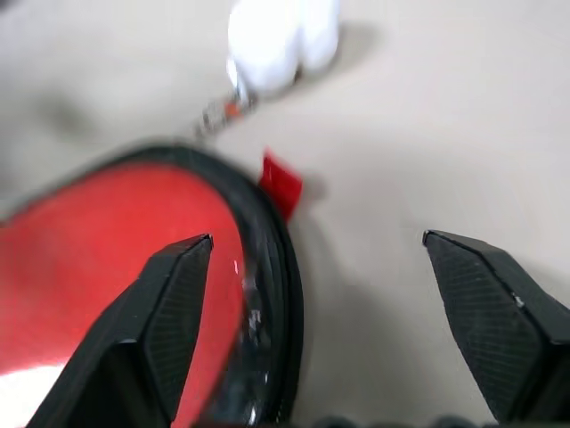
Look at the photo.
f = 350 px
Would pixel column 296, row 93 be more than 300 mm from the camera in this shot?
no

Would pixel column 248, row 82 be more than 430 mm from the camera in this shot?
no

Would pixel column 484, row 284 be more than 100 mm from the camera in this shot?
no

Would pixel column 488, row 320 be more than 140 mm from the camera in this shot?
no

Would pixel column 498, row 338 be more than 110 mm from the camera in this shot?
no

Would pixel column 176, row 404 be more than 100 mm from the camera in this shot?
no

